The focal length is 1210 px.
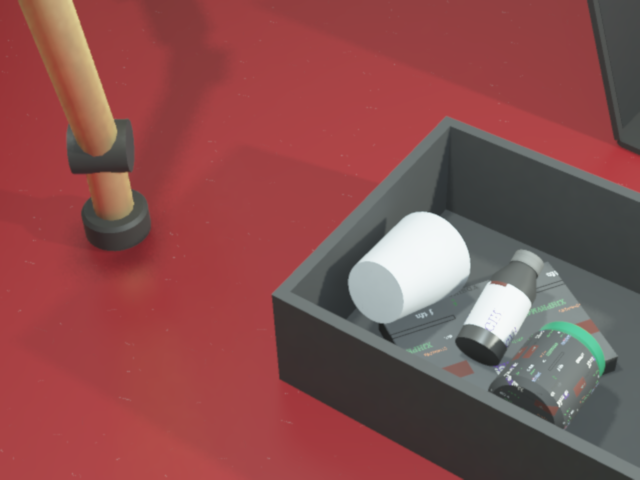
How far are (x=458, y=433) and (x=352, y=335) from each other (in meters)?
0.123

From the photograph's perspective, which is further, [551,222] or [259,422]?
[551,222]

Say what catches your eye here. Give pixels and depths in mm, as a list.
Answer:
- bottle (500, 310): 1105 mm

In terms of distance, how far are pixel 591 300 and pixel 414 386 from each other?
275 millimetres

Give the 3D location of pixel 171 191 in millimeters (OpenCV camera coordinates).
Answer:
(-167, -54, 1355)

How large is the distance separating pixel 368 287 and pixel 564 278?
238 mm

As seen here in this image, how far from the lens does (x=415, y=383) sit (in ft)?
3.358

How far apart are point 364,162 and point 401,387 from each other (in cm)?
40.2

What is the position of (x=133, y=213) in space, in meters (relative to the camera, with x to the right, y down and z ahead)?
(-0.198, -0.028, 1.280)

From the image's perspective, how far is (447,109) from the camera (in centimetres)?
144.2

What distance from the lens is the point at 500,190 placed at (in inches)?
49.05

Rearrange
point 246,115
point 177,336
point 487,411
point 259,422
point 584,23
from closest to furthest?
point 487,411 < point 259,422 < point 177,336 < point 246,115 < point 584,23

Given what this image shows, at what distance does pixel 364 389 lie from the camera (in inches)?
42.44

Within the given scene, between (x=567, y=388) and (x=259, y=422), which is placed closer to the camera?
(x=567, y=388)

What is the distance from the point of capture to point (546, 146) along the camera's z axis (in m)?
1.388

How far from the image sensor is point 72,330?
1212 millimetres

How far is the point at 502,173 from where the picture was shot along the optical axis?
4.033 feet

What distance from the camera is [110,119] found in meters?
1.175
